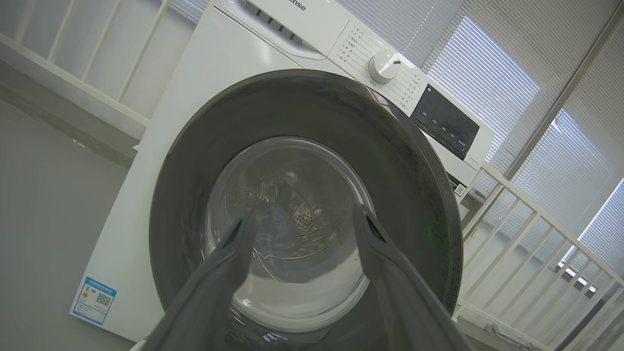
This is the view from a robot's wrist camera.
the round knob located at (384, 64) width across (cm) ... 6.6
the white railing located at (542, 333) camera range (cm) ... 146.9
